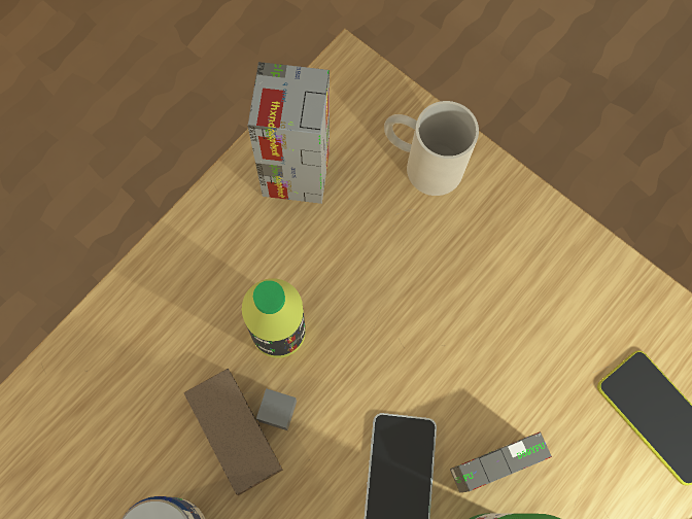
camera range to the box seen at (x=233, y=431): 94 centimetres
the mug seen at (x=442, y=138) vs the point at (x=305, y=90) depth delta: 18 centimetres
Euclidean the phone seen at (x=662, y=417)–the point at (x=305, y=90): 52 centimetres
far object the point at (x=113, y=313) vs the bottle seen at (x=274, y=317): the point at (x=113, y=313)
